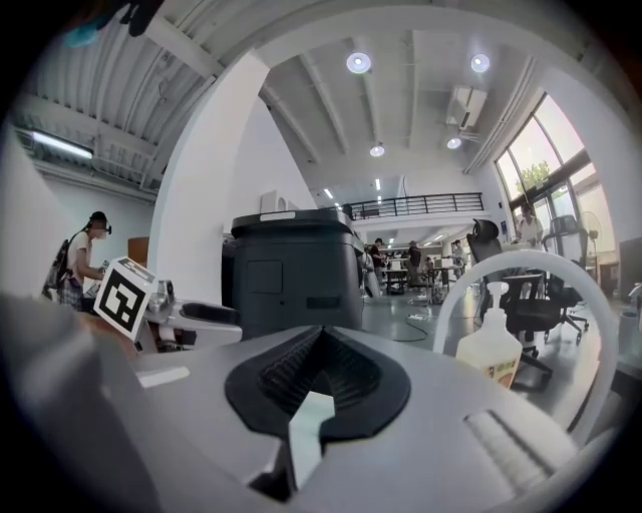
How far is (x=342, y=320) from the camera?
1.662 feet

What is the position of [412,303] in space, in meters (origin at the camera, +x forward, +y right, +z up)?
(3.130, 2.074, -1.188)

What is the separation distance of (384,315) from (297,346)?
2.981 metres

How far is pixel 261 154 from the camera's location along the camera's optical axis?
1.971m

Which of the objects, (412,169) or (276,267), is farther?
(412,169)

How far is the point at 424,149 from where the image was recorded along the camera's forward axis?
14.382ft

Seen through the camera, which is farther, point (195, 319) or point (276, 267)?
point (276, 267)

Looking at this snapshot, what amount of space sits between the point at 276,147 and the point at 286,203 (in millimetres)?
1220

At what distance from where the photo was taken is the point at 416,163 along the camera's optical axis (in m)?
4.723

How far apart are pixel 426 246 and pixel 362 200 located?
11.011ft

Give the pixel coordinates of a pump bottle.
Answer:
(491, 351)

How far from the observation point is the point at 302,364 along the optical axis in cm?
8.3

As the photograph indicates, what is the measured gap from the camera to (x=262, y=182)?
1.992 m

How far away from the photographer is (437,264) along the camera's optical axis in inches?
166.74

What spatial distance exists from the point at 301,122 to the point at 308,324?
626.5 centimetres

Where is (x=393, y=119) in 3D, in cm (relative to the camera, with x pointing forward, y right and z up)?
(370.1, 227.0, 431.0)

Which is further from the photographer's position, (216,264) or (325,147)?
(325,147)

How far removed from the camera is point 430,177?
15.442 feet

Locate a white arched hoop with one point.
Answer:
(448, 303)
